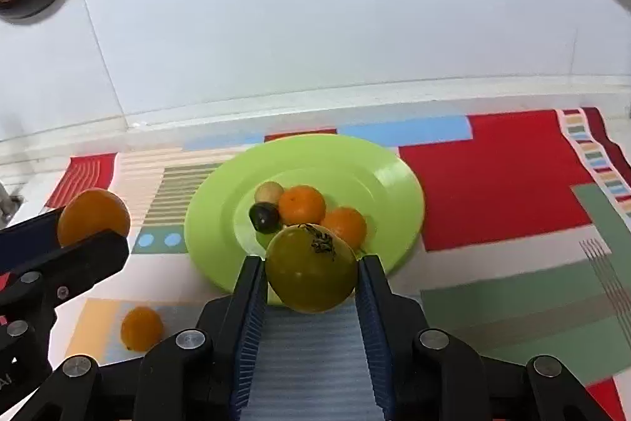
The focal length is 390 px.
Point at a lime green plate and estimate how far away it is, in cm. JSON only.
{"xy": [359, 174], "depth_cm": 38.4}
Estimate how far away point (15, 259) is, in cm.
12.8
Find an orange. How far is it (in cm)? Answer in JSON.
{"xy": [299, 206], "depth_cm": 32.3}
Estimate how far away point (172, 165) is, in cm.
44.8
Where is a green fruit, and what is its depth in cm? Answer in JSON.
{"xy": [310, 268], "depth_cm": 11.0}
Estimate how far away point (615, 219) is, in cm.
29.1
